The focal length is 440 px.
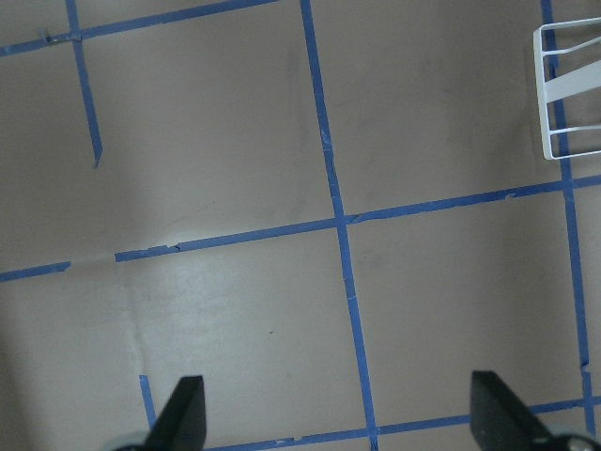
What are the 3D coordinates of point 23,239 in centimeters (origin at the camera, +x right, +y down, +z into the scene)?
(-30.9, 1.5, 48.2)

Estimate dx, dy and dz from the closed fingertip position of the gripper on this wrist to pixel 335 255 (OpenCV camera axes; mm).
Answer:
(24, -26, 310)

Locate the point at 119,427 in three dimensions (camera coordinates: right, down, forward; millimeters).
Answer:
(-210, 232, 502)

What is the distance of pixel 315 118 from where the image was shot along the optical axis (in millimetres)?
455

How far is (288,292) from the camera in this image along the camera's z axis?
477 mm

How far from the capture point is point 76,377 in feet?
1.63

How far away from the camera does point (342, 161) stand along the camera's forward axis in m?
0.46

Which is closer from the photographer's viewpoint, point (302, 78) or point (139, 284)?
point (302, 78)

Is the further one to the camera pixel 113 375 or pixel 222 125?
pixel 113 375

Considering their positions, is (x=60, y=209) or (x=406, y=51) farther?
(x=60, y=209)

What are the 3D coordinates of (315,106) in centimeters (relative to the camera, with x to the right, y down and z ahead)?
(1.3, -12.4, 45.4)

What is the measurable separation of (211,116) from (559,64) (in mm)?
358

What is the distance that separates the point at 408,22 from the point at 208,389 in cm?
44.8

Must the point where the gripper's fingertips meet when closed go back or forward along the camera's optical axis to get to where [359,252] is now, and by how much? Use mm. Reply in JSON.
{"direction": "forward", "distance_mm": 308}

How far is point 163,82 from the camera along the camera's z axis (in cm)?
45.8

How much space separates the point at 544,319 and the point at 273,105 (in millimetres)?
367

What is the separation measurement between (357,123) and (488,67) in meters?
0.14

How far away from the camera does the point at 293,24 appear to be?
1.463ft

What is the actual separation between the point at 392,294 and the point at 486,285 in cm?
10.1

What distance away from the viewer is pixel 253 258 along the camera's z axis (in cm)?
47.4

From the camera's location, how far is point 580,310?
0.47 meters

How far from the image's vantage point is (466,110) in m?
0.45

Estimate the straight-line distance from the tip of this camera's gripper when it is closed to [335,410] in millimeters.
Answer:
362

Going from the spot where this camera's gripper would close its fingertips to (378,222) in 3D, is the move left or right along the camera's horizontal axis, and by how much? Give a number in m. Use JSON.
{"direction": "right", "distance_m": 0.069}

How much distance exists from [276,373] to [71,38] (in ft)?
1.38
